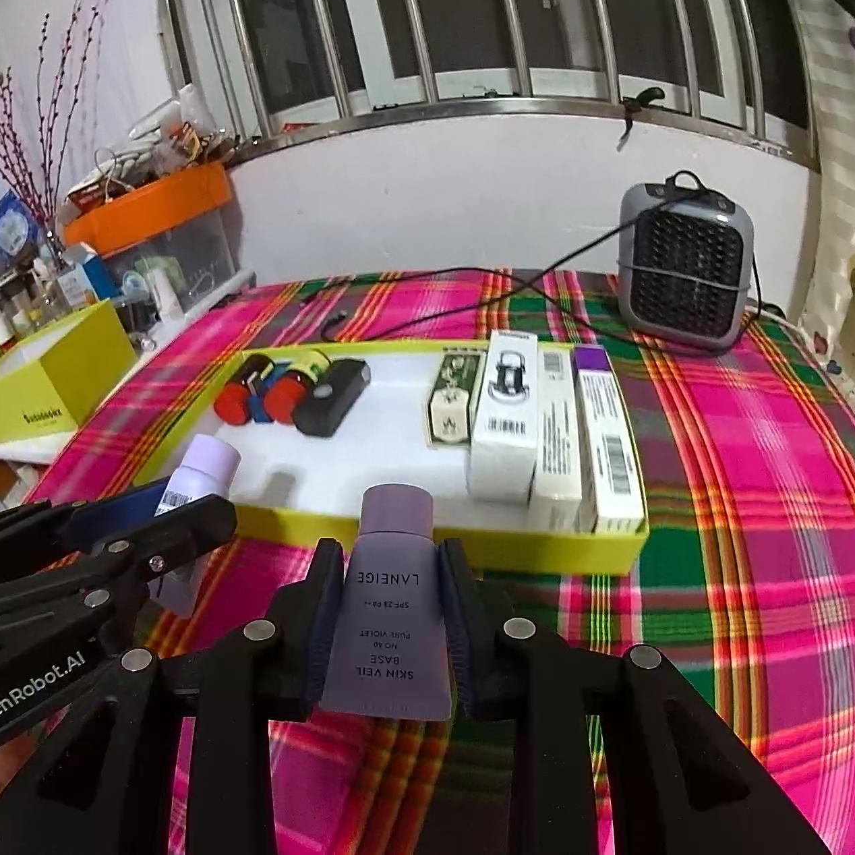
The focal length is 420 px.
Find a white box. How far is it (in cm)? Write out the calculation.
Position in the image: (507, 412)
Endpoints: (477, 413), (537, 419)
Size in pixels = sqrt((537 - 477)^2 + (419 - 413)^2) = 60 px
Actual size: about 2.9 cm
Depth = focal length * actual size / size in pixels = 420 * 2.9 / 60 = 20.3 cm
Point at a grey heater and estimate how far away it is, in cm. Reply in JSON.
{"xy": [687, 257], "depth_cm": 24.3}
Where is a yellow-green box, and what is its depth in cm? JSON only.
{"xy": [46, 388], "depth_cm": 33.3}
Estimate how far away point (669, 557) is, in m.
0.17
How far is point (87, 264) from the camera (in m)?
0.47
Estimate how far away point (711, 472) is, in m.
0.19
